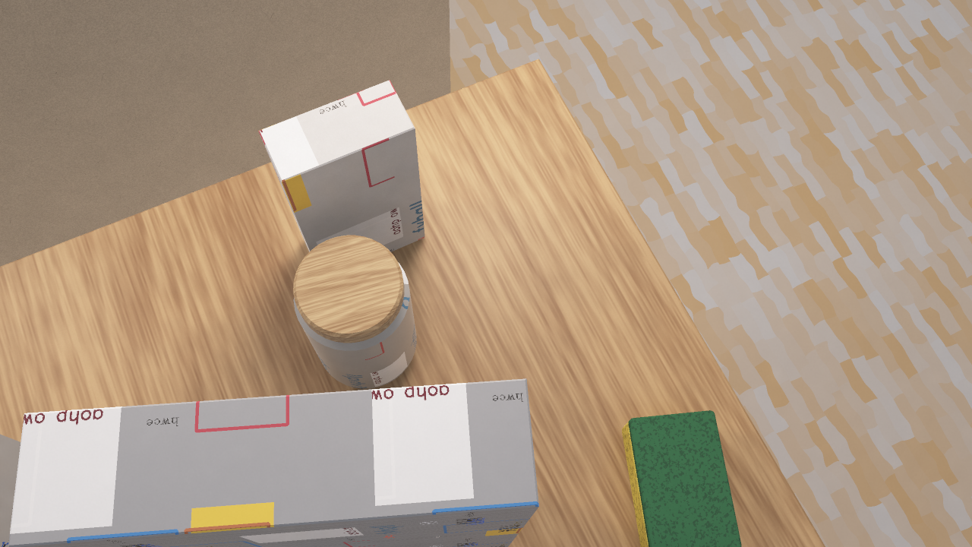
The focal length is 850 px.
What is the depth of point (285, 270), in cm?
65.9
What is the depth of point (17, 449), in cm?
46.6
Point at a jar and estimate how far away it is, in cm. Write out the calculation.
Position in the image: (356, 311)
Edges: (308, 338), (408, 283)
Span in pixels = sqrt((408 - 308)**2 + (338 - 283)**2) = 114 px
True span ~ 7.1 cm
Distance from the camera = focal length * true span / span in pixels = 850 * 7.1 / 114 = 52.9 cm
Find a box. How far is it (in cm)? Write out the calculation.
Position in the image: (351, 169)
Edges: (289, 204), (417, 155)
Span in pixels = sqrt((417 - 289)**2 + (204 - 155)**2) = 137 px
True span ~ 8.6 cm
Distance from the camera = focal length * true span / span in pixels = 850 * 8.6 / 137 = 53.4 cm
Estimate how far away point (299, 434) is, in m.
0.345
